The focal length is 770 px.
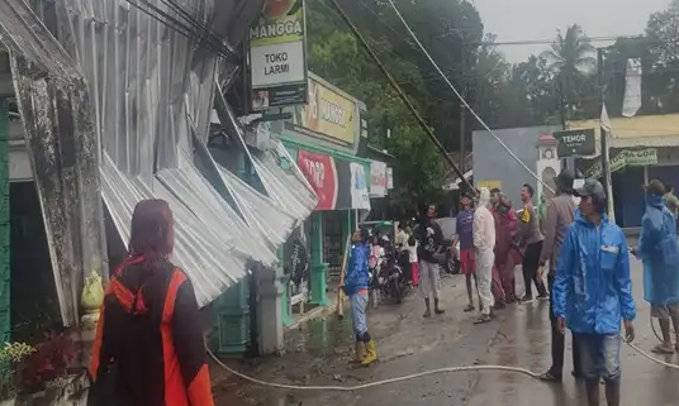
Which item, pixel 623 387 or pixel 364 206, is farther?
pixel 364 206

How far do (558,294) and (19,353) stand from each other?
380 centimetres

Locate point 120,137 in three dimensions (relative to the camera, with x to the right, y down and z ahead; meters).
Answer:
(-1.96, -0.60, 7.02)

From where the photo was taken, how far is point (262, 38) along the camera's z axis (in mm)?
9261

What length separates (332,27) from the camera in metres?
35.3

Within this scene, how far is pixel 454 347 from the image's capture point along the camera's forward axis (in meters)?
9.86

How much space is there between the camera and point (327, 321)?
43.4 feet

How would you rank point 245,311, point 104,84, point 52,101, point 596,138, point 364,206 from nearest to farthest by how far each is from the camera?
point 52,101, point 104,84, point 245,311, point 364,206, point 596,138

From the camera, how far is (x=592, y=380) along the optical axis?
532 cm

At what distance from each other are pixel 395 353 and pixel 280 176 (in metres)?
2.74

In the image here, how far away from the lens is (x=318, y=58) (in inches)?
1252

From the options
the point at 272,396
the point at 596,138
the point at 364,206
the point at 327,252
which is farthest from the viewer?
the point at 596,138

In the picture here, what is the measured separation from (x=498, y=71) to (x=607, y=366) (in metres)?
45.0

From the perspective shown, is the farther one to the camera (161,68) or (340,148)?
(340,148)

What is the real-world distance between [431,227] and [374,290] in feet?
11.3

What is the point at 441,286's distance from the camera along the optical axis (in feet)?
60.1

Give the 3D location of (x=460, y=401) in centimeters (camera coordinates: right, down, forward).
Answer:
(113, 185, 718)

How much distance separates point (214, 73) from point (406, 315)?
254 inches

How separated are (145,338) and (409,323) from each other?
9356 mm

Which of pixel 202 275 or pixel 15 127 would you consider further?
pixel 15 127

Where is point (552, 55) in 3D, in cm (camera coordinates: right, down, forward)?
(1391, -965, 4886)

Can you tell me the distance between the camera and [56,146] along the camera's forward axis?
553cm

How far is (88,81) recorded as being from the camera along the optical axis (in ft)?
20.9
